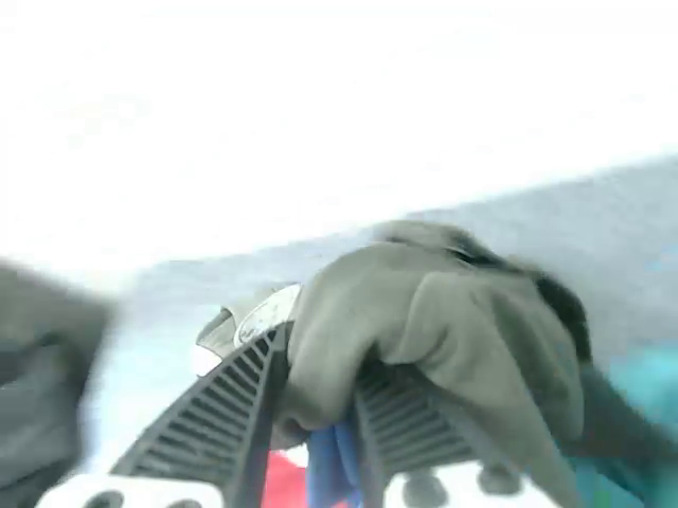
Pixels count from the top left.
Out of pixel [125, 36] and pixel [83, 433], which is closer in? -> pixel [125, 36]
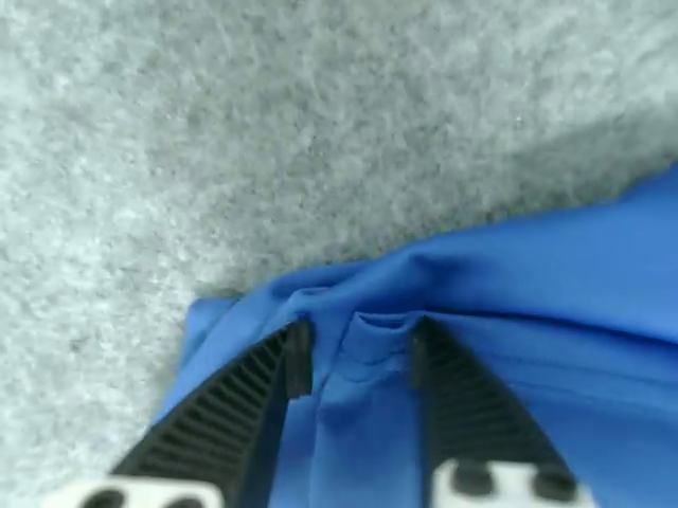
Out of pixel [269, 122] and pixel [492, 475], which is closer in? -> pixel [492, 475]
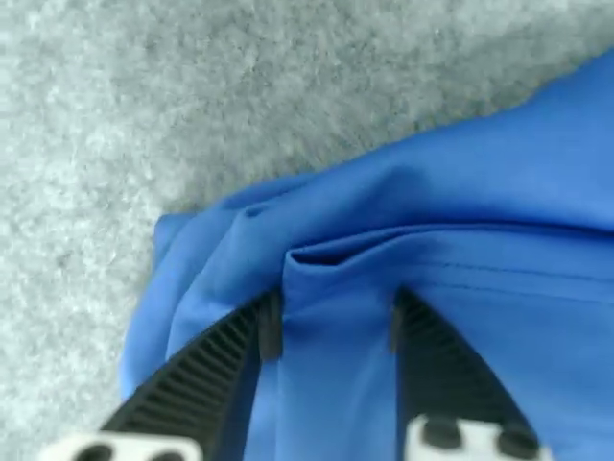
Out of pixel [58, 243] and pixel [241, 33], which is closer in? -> pixel [241, 33]
